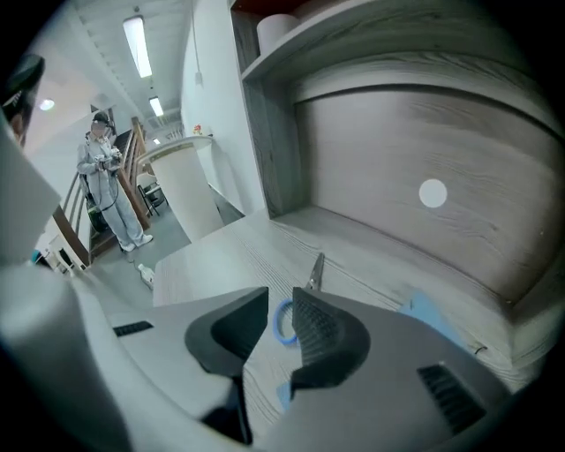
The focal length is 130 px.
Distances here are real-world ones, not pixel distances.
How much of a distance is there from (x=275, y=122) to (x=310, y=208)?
0.24 m

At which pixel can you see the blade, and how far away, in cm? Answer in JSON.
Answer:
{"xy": [315, 270], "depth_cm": 20.7}

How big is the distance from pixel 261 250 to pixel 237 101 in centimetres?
64.7

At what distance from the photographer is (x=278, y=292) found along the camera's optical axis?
0.605 feet

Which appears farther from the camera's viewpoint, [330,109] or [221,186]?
[221,186]

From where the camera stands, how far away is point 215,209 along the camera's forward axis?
0.92 m

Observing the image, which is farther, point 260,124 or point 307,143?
point 307,143

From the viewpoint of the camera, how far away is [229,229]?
13.65 inches

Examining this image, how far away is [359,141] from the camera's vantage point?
0.21m

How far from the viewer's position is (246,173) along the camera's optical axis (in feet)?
2.37

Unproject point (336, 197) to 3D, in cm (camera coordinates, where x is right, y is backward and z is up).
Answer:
(14.1, -31.6, 6.5)

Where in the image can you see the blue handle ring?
(283,320)

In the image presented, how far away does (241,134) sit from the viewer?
56.7 cm

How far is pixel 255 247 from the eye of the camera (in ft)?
0.90

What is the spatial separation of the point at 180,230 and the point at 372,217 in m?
2.00

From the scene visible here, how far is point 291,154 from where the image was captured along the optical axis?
31.3 cm

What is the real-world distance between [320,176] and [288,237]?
0.588 feet

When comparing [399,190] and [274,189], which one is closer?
[399,190]

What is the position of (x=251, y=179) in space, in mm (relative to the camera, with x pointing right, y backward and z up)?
(-166, -714, 243)
